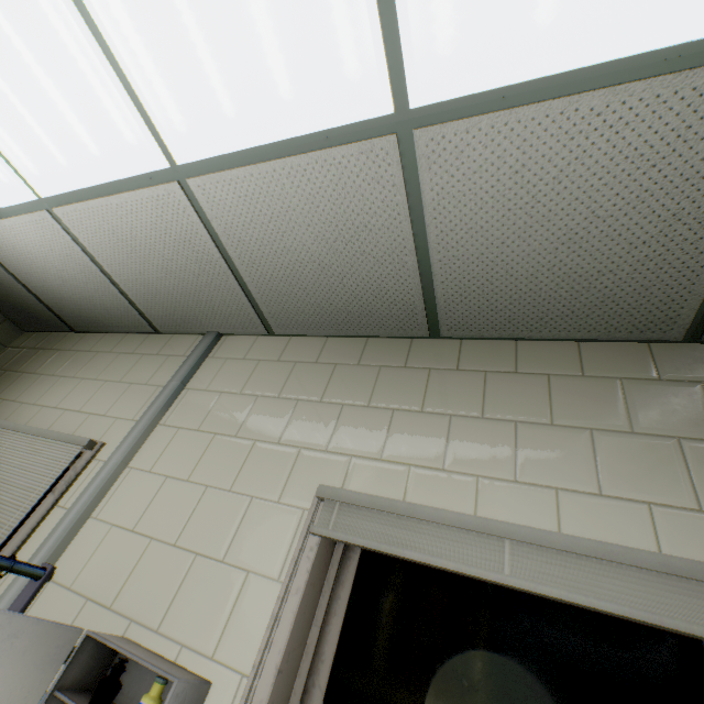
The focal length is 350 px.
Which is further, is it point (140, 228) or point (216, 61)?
point (140, 228)

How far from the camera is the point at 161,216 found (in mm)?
1732

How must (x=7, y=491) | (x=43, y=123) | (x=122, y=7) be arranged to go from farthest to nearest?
(x=7, y=491)
(x=43, y=123)
(x=122, y=7)

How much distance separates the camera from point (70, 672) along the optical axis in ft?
3.50

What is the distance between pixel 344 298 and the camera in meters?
1.78

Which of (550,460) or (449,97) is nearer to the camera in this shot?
(449,97)

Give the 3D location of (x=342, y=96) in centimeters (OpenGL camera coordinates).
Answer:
(-3, 82, -113)

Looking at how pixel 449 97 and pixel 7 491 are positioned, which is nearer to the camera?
pixel 449 97

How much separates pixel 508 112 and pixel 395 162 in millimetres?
367

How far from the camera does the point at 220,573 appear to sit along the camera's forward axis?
1296 mm

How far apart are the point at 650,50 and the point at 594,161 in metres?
0.26

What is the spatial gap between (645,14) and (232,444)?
1975mm

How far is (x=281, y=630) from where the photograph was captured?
1103mm

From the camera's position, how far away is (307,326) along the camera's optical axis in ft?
6.64

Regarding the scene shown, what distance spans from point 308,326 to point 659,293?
5.12 feet

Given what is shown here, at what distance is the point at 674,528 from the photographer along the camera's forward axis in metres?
1.03

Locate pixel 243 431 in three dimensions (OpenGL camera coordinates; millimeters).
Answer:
(-535, -394, -1738)

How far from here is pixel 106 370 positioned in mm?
2473

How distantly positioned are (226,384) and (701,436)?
207 centimetres

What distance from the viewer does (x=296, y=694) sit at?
108 cm

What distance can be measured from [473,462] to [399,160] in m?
1.13

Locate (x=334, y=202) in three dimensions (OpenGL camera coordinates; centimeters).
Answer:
(-7, 60, -141)

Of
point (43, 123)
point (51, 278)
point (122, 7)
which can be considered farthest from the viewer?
point (51, 278)
